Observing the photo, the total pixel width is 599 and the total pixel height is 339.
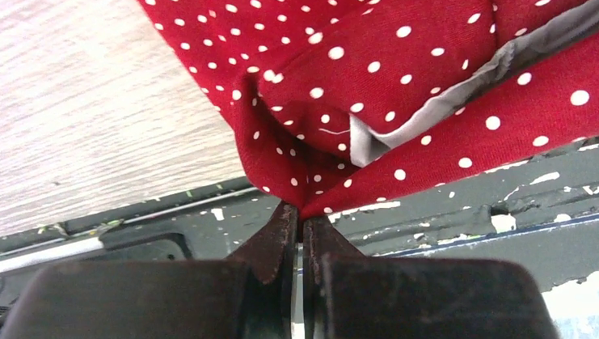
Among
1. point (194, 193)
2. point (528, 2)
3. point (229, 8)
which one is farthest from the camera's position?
point (194, 193)

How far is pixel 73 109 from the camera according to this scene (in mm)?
228

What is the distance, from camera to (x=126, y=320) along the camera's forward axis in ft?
0.103

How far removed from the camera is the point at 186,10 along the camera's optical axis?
175 mm

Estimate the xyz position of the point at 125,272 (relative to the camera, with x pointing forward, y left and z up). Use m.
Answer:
(0.034, 0.017, -0.010)

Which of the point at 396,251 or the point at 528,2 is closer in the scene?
the point at 528,2

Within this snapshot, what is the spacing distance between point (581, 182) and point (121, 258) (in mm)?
297

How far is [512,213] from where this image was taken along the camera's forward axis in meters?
0.198

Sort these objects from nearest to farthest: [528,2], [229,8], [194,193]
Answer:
[528,2], [229,8], [194,193]

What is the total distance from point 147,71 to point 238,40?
0.069 meters

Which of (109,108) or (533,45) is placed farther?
(109,108)

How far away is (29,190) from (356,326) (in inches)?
12.20

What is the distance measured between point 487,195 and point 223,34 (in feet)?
0.554

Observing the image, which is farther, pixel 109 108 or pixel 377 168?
pixel 109 108

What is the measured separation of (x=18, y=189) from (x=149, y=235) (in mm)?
109

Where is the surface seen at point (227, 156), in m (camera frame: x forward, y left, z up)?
(0.220, 0.045, 0.008)

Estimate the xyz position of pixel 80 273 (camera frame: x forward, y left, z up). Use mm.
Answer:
(34, 21, -10)

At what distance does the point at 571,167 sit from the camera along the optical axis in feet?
0.603

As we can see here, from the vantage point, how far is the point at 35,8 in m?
0.207

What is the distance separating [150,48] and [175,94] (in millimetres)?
29

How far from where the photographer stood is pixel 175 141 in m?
0.223

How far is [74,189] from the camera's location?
0.829ft

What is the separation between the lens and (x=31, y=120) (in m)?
0.237
